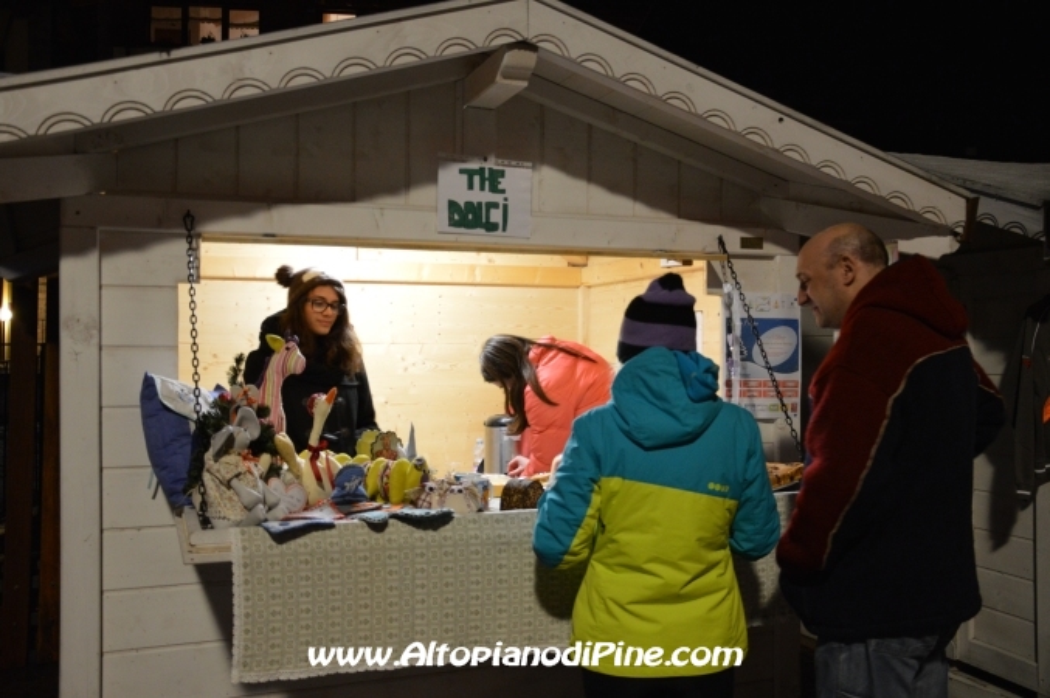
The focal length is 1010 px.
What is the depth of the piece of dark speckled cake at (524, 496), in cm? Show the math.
Endpoints: (501, 493), (542, 493)
True span ≈ 14.9 cm
Apparent span = 542 − 501 = 41 px
Distance = focal length × true span / apparent span = 1010 × 14.9 / 41 = 367.0 cm
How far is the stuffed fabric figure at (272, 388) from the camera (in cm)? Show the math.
Endpoints: (292, 336), (278, 433)
True span ≈ 36.2 cm
Apparent span = √((292 − 278)² + (433 − 336)²) = 98 px
Distance = focal length × true span / apparent span = 1010 × 36.2 / 98 = 373.1 cm
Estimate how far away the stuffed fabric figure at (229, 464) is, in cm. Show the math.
Endpoints: (246, 405), (246, 525)
True span ≈ 37.0 cm
Apparent span = 525 − 405 = 120 px
Distance = focal length × true span / apparent span = 1010 × 37.0 / 120 = 311.4 cm
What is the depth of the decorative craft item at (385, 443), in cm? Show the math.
Endpoints: (370, 453), (404, 453)
True span ≈ 13.1 cm
Apparent span = 404 − 370 = 34 px
Distance = focal length × true span / apparent span = 1010 × 13.1 / 34 = 389.1 cm
